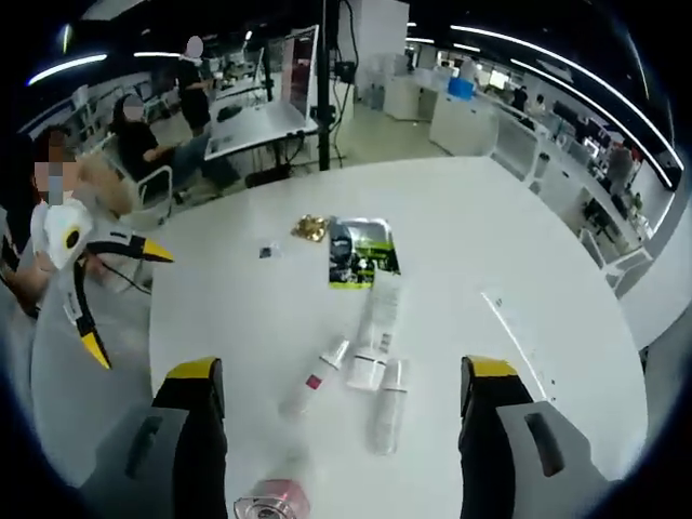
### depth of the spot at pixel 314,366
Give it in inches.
I'd estimate 10.9 in.

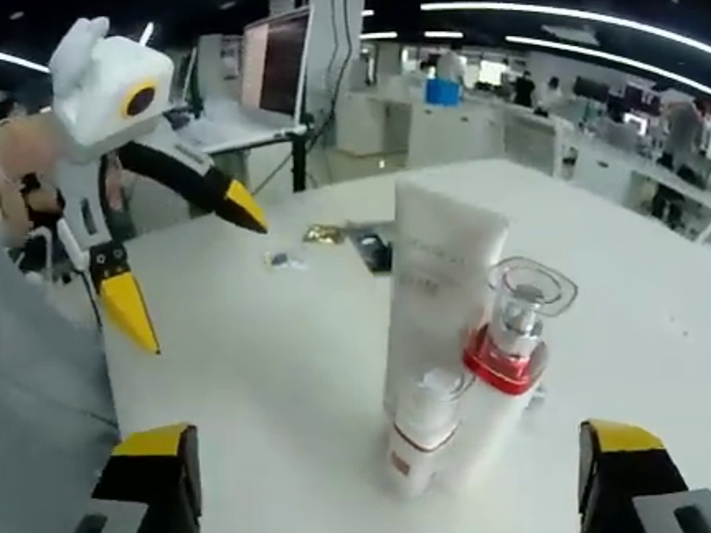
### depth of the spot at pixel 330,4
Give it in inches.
I'd estimate 137.9 in.

